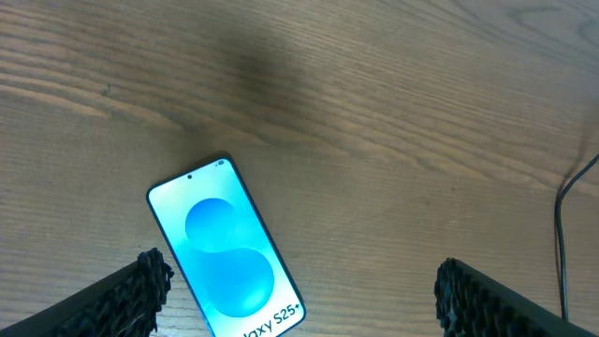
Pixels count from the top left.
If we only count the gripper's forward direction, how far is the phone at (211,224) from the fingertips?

5.3 inches.

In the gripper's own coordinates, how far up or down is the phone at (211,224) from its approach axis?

Down 3.2 inches.

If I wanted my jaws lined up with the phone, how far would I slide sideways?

Left 3.0 inches.

